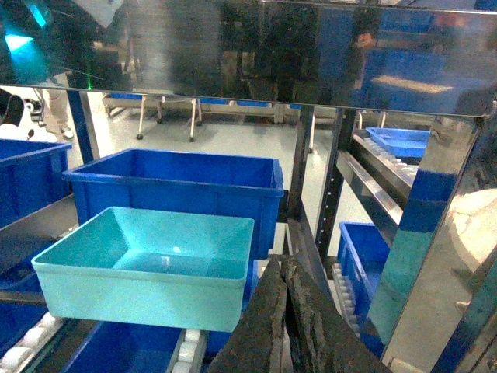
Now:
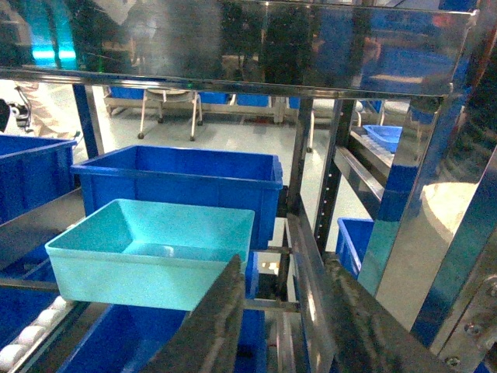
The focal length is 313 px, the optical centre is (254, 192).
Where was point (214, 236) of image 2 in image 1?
[212, 245]
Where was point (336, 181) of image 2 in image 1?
[338, 185]
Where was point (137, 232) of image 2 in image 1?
[132, 241]
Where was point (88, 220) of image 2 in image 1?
[80, 230]
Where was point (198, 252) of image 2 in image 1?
[195, 262]
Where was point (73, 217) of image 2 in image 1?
[67, 223]
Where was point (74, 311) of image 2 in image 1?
[64, 328]
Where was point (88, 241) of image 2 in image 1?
[79, 253]
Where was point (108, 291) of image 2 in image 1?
[99, 307]
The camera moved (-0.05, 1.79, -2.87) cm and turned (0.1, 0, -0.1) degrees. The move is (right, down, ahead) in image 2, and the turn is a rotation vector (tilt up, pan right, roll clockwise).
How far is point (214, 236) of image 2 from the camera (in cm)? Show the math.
Match in image 1: (212, 245)
Lens distortion: small
Corrected for the turn = (212, 245) rotated by (-0.1, 0, 0.1) degrees = (212, 245)
Disparity in y = 245 - 236 = 9 px, too small to triangulate
Depth by eye ≈ 71.5 cm
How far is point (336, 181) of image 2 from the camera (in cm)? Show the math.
Match in image 1: (338, 185)
Lens distortion: small
Corrected for the turn = (338, 185) rotated by (-0.1, 0, 0.1) degrees = (338, 186)
Disparity in y = 186 - 181 = 5 px, too small to triangulate
Depth by eye ≈ 97.3 cm
